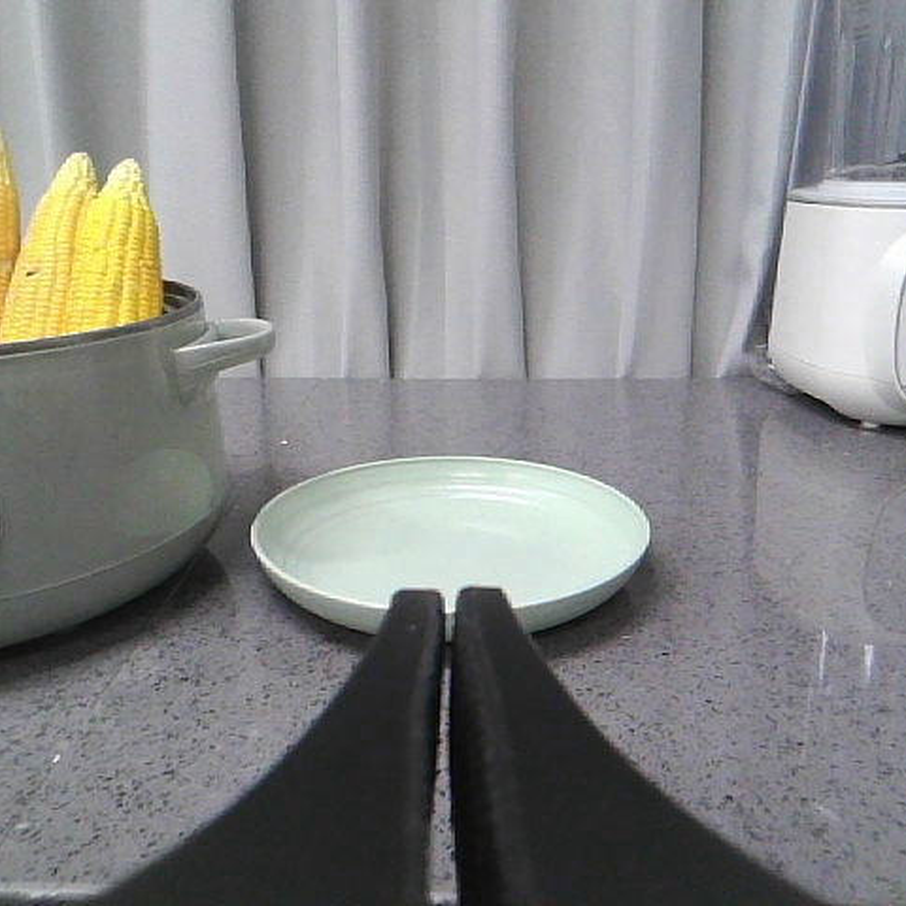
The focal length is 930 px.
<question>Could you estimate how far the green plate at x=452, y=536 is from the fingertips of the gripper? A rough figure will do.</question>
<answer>37 centimetres</answer>
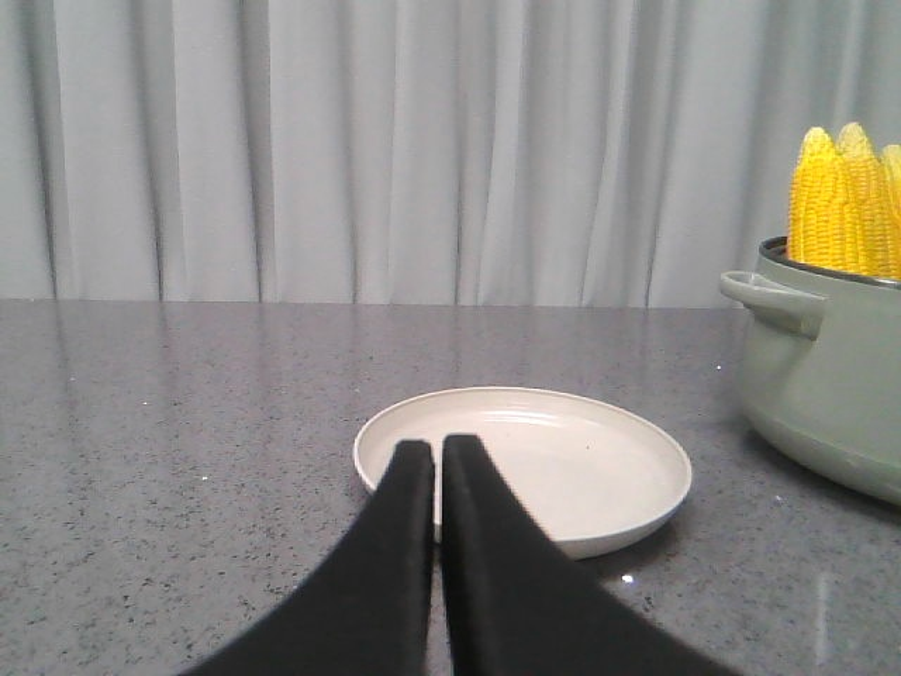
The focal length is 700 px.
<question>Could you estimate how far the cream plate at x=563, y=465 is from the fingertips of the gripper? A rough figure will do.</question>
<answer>33 centimetres</answer>
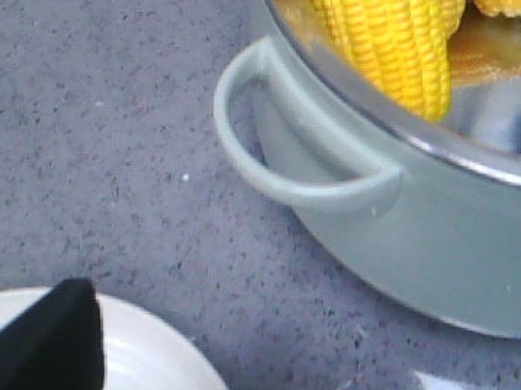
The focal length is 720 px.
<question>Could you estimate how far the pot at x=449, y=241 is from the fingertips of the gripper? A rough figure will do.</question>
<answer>13 centimetres</answer>
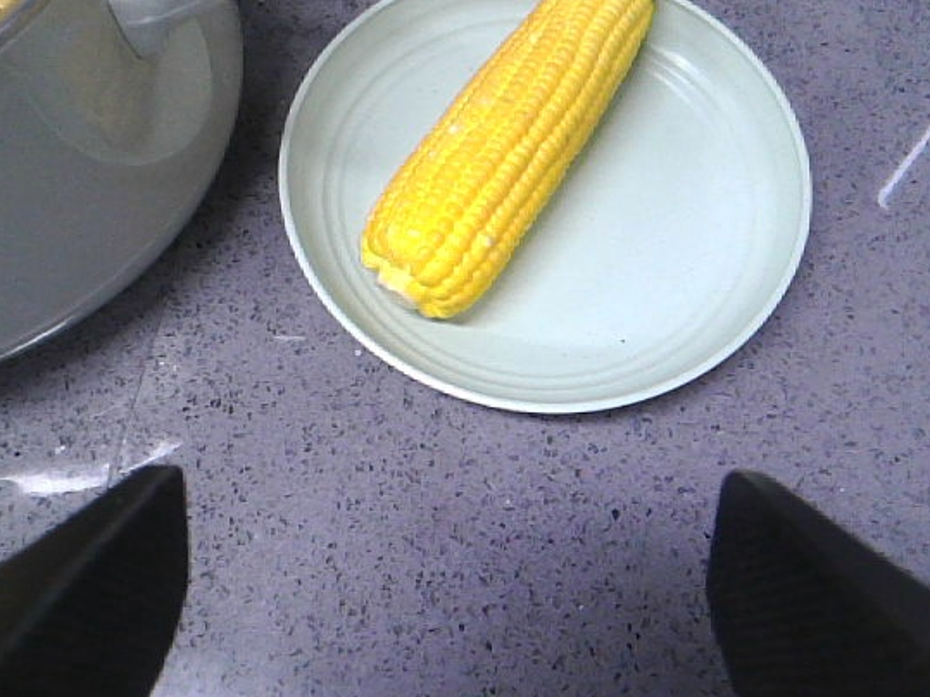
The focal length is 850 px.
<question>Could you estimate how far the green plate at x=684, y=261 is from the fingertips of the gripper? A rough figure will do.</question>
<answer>23 centimetres</answer>
